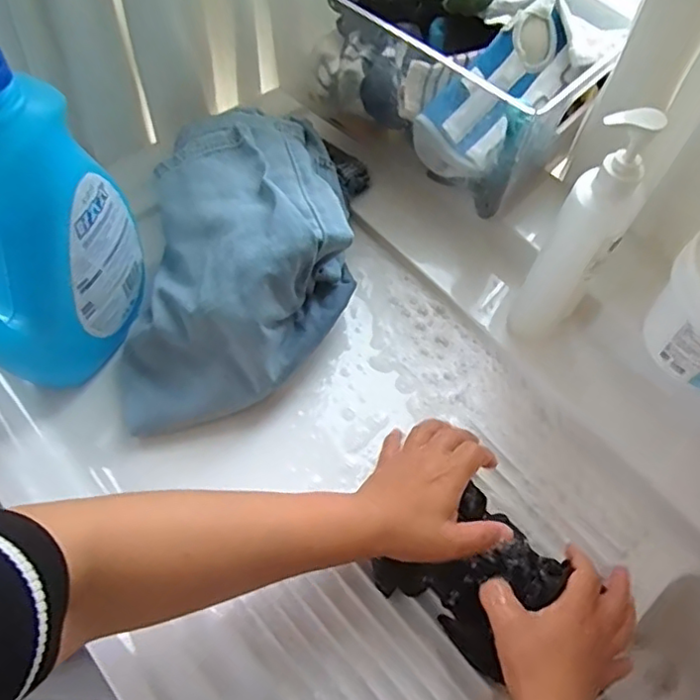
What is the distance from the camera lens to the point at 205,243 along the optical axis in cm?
57.5

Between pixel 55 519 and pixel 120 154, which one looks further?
pixel 120 154

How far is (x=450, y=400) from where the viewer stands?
1.935 feet

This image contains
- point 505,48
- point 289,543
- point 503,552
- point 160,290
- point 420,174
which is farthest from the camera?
point 420,174

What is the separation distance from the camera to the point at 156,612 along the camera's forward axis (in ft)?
1.217

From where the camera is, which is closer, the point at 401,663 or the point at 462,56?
the point at 401,663

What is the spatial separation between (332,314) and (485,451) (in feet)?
0.629

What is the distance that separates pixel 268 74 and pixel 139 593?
0.670 meters

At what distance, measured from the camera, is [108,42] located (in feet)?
2.041

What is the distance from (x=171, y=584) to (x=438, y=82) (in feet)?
1.728

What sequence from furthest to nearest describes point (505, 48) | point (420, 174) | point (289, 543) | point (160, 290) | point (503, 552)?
point (420, 174) → point (505, 48) → point (160, 290) → point (503, 552) → point (289, 543)

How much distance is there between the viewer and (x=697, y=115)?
1.731ft

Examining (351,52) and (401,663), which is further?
(351,52)

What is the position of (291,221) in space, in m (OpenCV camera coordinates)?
(-0.050, -0.109, 0.533)

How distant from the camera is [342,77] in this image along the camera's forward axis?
67.3 centimetres

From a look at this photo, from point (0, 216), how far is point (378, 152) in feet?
1.321

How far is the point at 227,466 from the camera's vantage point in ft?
1.818

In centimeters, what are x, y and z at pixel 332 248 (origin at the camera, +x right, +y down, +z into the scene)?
(-1.5, -8.7, 53.8)

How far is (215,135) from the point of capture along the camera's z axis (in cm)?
66.2

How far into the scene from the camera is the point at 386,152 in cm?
70.3

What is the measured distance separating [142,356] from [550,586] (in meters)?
0.389

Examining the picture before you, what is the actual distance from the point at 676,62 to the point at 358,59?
0.307 meters

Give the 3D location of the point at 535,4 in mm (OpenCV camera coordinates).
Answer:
(185, -343, 630)
